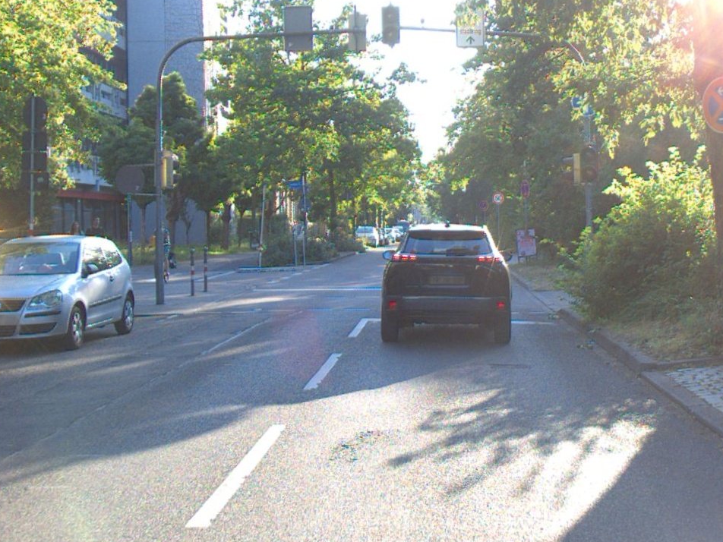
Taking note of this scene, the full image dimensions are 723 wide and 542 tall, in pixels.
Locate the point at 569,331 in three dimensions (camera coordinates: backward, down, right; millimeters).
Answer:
(-19206, 907, 3292)

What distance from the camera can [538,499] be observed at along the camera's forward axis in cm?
702

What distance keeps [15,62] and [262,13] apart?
32.1 meters

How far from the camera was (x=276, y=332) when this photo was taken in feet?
61.7

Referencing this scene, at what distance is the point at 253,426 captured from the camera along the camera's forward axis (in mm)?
9808

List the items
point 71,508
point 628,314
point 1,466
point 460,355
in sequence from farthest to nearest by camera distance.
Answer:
point 628,314 > point 460,355 > point 1,466 > point 71,508

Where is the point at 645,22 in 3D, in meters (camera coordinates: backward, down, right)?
(-14.24, -2.81, 3.36)

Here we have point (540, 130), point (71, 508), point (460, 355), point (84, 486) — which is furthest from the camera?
point (540, 130)

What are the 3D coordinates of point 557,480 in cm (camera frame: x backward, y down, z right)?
(-758, 124, 121)

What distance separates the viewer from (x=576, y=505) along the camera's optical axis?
6.90m

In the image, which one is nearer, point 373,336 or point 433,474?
point 433,474

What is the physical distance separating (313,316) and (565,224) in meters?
15.8

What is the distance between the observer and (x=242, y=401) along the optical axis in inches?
442

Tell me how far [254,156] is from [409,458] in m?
46.5

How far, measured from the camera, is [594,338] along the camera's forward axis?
56.5 ft

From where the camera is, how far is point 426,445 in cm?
892

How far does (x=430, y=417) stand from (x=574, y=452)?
1734 mm

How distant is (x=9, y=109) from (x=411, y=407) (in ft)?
48.1

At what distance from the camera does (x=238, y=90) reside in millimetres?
54913

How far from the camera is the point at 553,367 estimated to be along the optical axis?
14.0 metres

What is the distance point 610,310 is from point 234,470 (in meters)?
11.4

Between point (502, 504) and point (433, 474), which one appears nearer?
point (502, 504)

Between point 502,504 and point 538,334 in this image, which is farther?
point 538,334
